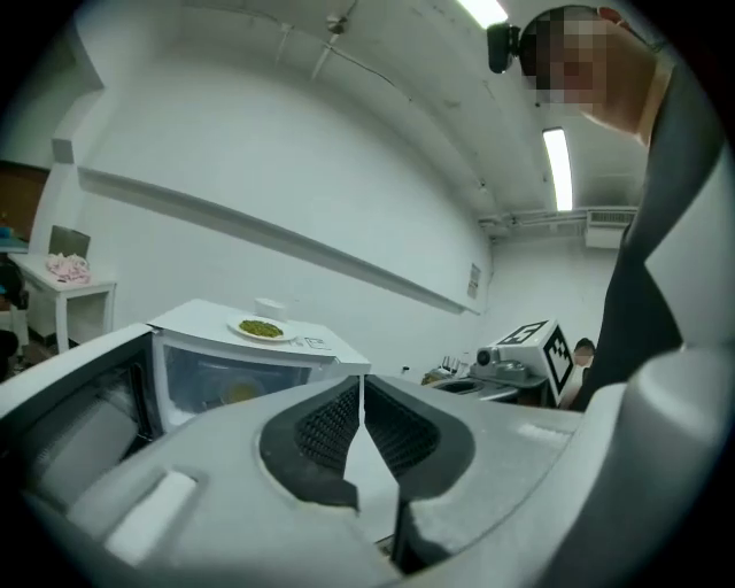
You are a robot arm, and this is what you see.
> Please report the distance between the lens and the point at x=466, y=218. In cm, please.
252.9
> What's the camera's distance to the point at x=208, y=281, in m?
1.044
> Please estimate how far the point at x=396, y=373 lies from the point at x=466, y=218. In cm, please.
266.3
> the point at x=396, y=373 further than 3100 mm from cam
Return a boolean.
false
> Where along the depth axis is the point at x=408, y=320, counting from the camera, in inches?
84.1
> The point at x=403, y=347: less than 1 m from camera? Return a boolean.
false
